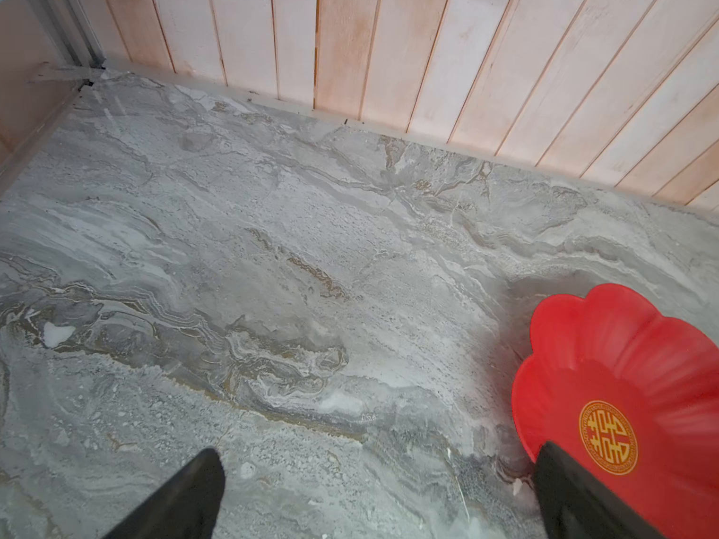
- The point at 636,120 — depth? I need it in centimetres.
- About 41.9 centimetres from the camera.
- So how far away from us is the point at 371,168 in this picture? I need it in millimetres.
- I'd estimate 400 millimetres.
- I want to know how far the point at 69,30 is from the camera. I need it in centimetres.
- The depth is 40.3 centimetres.
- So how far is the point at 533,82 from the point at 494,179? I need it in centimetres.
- Looks like 11.9 centimetres.
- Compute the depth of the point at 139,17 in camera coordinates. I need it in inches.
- It's 16.0 inches away.
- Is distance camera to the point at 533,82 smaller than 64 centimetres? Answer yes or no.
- Yes
